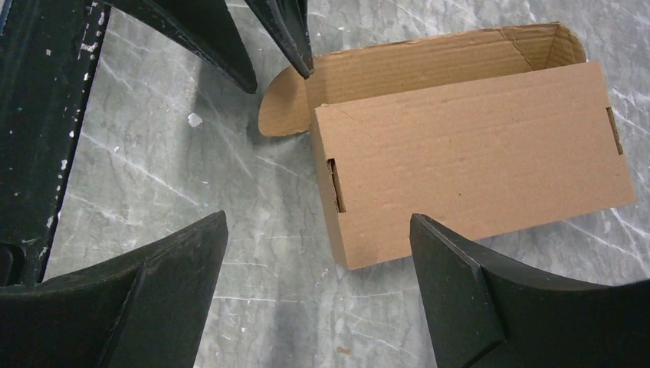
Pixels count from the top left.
[request] How much space is there between your fingertips and the box located at (468, 153) in cm? Just the number.
[reply] 10.1
